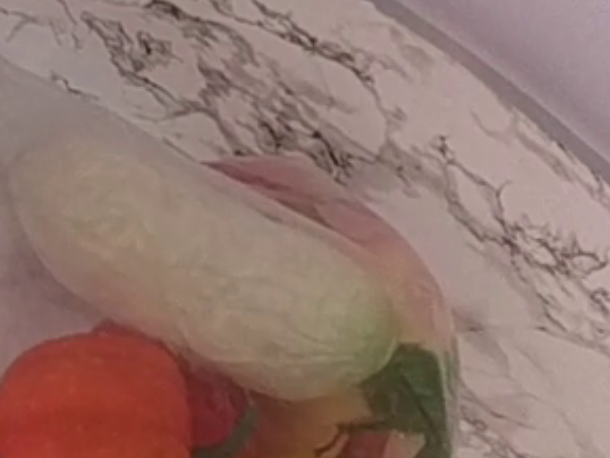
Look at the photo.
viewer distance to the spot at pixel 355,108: 49 centimetres
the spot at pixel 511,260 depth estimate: 47 centimetres
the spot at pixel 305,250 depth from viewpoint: 21 centimetres
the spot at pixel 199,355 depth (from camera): 20 centimetres
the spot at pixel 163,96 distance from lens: 45 centimetres
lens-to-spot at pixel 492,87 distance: 54 centimetres
